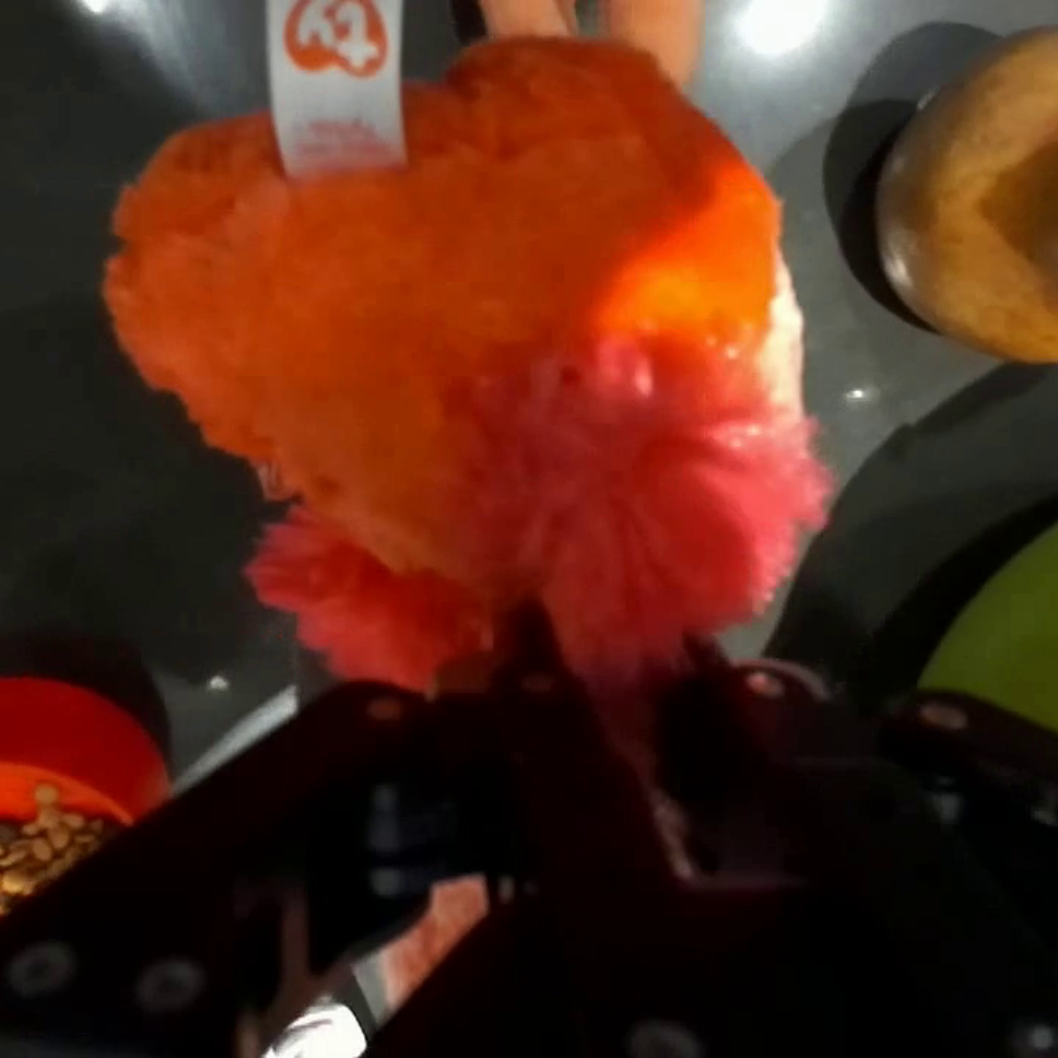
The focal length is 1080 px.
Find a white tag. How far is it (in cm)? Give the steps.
Pixel: (357, 134)
Endpoints: (270, 89), (398, 86)
Span in the image = sqrt((398 - 270)^2 + (89 - 86)^2) = 128 px
Real span: about 1.5 cm
Depth = focal length * real span / span in the image = 1080 * 1.5 / 128 = 12.7 cm
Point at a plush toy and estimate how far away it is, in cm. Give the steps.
Pixel: (475, 332)
Endpoints: (405, 164), (621, 685)
Span in the image = sqrt((621 - 405)^2 + (685 - 164)^2) = 564 px
Real span: about 6.7 cm
Depth = focal length * real span / span in the image = 1080 * 6.7 / 564 = 12.8 cm
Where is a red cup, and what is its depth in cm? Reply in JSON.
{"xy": [18, 732], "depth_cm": 20.7}
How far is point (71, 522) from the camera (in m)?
0.232
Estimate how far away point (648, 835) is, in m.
0.093
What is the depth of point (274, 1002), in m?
0.096
